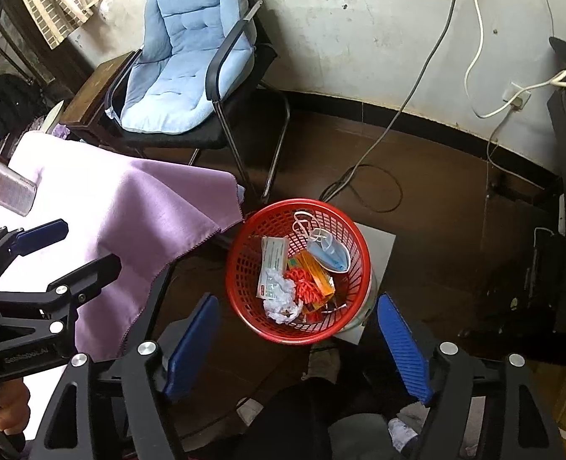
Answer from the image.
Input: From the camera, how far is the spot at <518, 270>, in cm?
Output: approximately 52.3 cm
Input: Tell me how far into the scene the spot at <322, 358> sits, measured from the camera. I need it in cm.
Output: approximately 76.4 cm
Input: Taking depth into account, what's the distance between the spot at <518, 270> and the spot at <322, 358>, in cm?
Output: approximately 69.3 cm
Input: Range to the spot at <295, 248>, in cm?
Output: approximately 43.2 cm
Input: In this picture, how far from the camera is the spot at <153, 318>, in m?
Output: approximately 0.307 m
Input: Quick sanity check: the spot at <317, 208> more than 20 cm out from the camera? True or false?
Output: true
